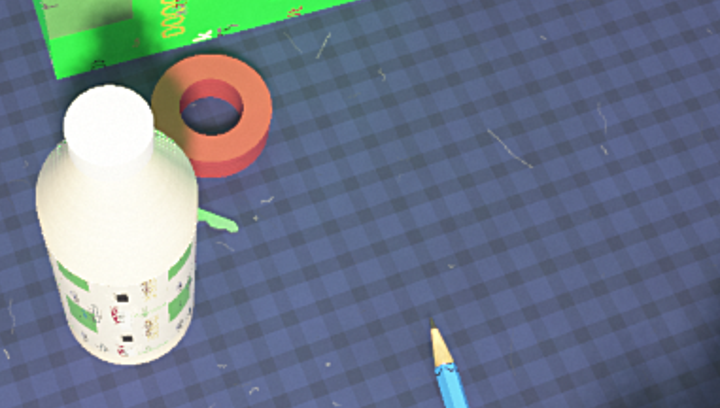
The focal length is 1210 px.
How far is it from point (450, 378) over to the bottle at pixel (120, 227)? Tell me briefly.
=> Approximately 20.3 cm.
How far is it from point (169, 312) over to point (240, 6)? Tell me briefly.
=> Approximately 18.1 cm.
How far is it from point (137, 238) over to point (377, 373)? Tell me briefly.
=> Approximately 18.0 cm.
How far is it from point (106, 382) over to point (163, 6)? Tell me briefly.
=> Approximately 18.4 cm.
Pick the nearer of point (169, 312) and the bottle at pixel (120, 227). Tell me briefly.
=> The bottle at pixel (120, 227).
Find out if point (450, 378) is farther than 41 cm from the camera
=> yep
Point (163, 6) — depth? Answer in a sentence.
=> Point (163, 6) sits about 58.8 cm away.
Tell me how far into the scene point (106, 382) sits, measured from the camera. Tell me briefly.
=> Depth: 55.4 cm.
